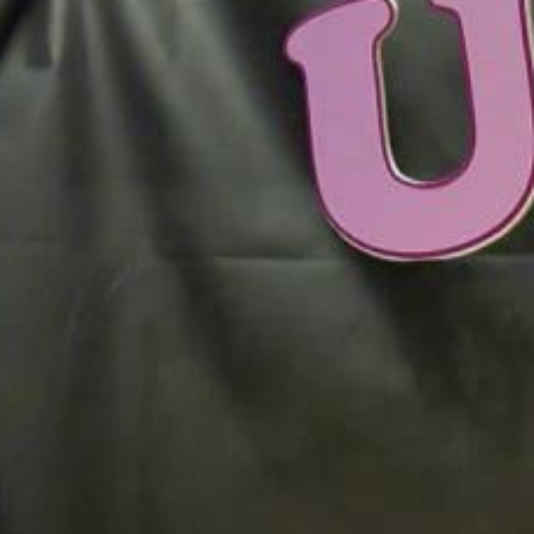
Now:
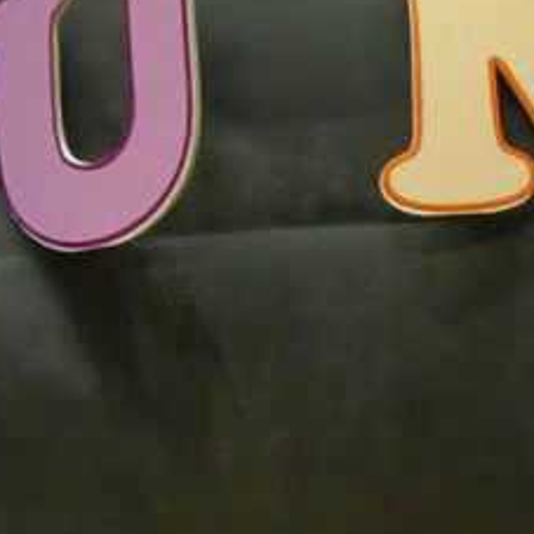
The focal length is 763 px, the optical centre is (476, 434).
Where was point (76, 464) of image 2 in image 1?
[392, 453]
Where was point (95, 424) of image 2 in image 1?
[415, 418]
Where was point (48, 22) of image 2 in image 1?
[370, 47]
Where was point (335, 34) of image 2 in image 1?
out of view
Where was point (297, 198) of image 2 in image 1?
out of view
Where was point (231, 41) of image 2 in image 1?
out of view
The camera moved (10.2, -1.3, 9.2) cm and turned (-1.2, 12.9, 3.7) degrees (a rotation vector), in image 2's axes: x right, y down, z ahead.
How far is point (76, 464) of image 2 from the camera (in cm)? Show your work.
Match in image 1: (392, 453)
Lens distortion: too large to triangulate
Depth ≈ 57.1 cm
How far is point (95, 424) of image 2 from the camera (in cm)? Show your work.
Match in image 1: (415, 418)
Lens distortion: too large to triangulate
Depth ≈ 56.8 cm
